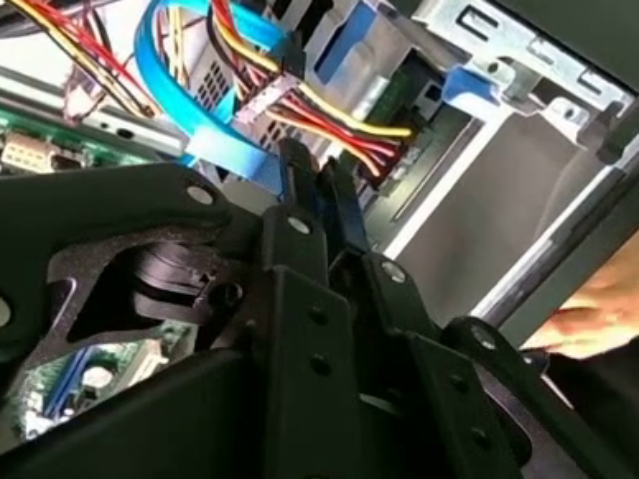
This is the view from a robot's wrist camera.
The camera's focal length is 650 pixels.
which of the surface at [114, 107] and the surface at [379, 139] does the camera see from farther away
the surface at [114, 107]
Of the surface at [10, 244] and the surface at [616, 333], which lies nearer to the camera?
the surface at [10, 244]
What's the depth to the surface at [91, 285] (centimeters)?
9.6 cm
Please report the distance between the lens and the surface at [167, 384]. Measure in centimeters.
7.9 cm
